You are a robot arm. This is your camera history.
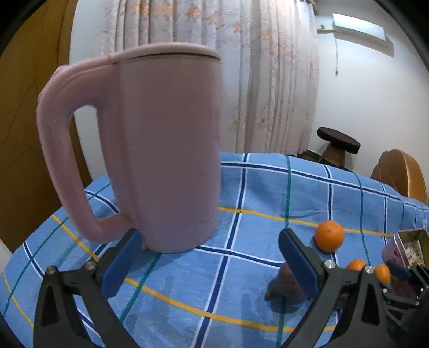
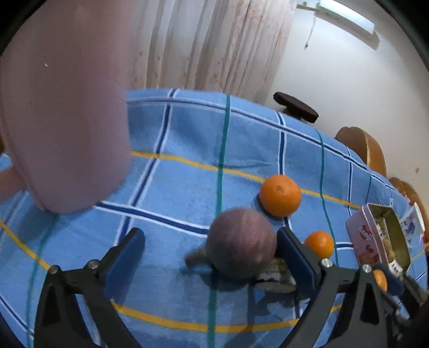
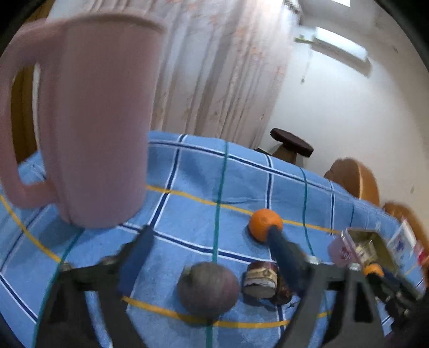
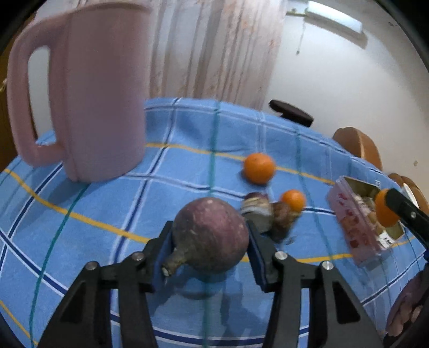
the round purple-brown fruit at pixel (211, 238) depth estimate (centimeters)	8.3
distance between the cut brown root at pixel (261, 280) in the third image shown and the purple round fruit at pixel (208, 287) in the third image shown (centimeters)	6.2
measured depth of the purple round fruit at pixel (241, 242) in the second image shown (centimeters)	8.4
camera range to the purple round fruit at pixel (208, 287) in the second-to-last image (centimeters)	9.0
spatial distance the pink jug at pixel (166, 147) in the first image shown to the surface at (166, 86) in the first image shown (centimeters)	4.7
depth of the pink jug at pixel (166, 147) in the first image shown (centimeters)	12.3
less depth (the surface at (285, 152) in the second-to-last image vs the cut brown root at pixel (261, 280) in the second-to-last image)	cut brown root at pixel (261, 280) in the second-to-last image
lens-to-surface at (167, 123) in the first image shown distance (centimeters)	11.3
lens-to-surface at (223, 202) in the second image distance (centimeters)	15.9
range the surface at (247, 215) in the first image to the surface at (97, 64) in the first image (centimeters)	24.8
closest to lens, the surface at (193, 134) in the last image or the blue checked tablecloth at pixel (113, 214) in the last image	blue checked tablecloth at pixel (113, 214) in the last image
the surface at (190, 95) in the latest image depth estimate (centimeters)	108.5
